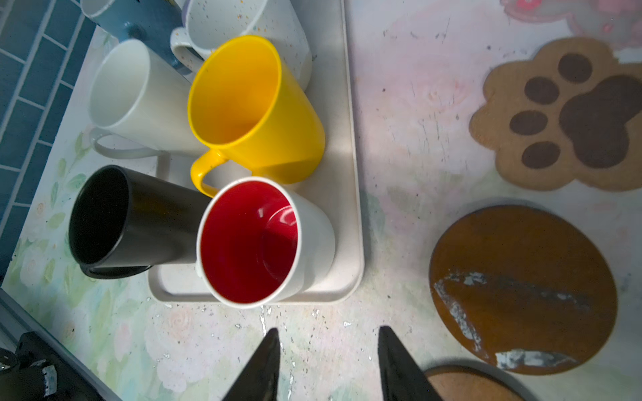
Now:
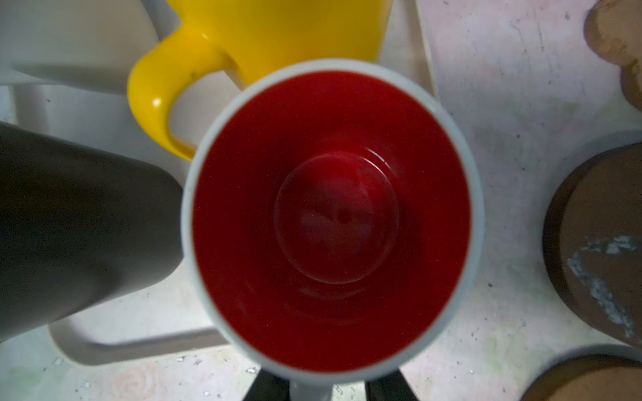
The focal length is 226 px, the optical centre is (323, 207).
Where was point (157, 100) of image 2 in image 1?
[200, 174]
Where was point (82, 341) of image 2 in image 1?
[160, 288]
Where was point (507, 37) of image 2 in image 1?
[415, 130]
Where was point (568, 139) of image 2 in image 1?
[453, 199]
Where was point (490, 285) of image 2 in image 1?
[388, 296]
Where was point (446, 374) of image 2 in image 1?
[352, 355]
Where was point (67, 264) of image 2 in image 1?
[161, 235]
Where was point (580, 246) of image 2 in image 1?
[444, 275]
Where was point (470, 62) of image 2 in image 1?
[389, 145]
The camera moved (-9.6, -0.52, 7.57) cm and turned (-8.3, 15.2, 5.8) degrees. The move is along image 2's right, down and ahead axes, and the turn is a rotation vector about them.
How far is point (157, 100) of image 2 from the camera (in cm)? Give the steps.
In image 1: (200, 174)
Lens distortion: small, but non-square pixels can throw off triangulation
Estimated depth: about 6.7 cm
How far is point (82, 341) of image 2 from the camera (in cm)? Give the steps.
In image 1: (160, 288)
Lens distortion: small, but non-square pixels can throw off triangulation
Estimated depth: about 15.9 cm
